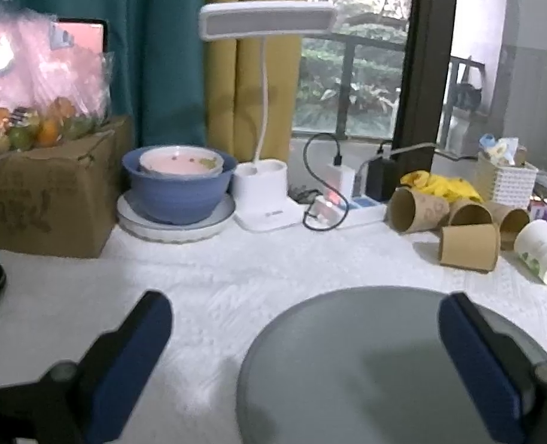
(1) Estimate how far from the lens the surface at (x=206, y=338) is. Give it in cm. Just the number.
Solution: 32.5
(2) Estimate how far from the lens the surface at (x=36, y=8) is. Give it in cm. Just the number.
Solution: 42.0
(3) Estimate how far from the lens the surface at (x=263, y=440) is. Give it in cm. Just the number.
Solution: 22.9
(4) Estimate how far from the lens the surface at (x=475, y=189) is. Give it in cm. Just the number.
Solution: 63.1
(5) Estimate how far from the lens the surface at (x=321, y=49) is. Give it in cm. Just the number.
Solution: 63.5
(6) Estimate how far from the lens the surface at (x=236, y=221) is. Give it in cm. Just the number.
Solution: 55.0
